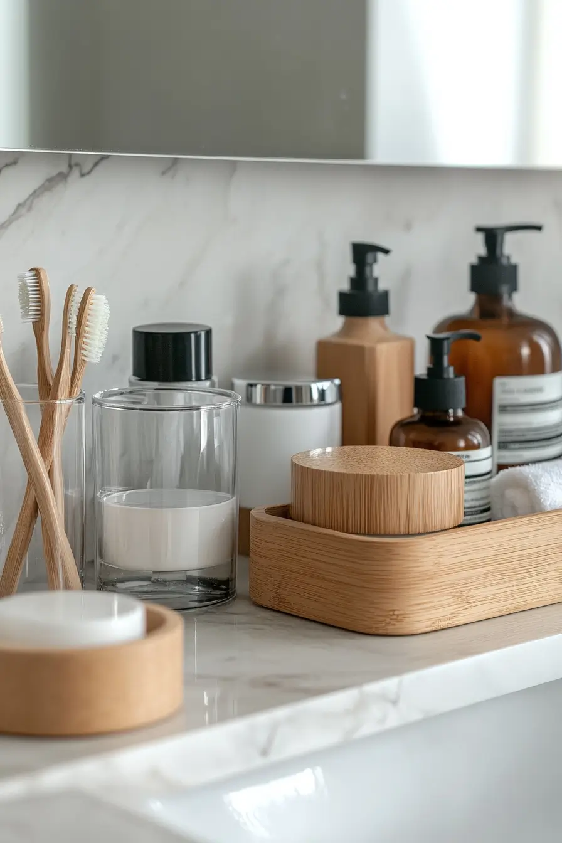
Query: please estimate depth for the round bamboo box at [377, 489]
(in mm)
Result: 937 millimeters.
Query: Depth to the wooden soap dispenser bottle at [368, 357], please. (in mm)
Result: 1137 millimeters.
Query: Judging from the image, how far is the bamboo toothbrush at [54, 443] from the amber glass pump bottle at [449, 425] in mm?
Result: 249 millimeters.
Query: So how far away from us is the white jar with silver lid at [281, 431] in this picture in mm?
Result: 1082 millimeters.
Query: What is the depth value of the amber glass pump bottle at [449, 425] in mm?
Result: 1044 millimeters.
Query: what depth is the bamboo toothbrush at [54, 443] at
(in mm)
Result: 941 millimeters.
Query: In this picture, how far from the camera is pixel [418, 135] in mm?
Result: 1211 millimeters.
Query: From this vantage point, how far off is pixel [406, 681] in mm?
Result: 862 millimeters.
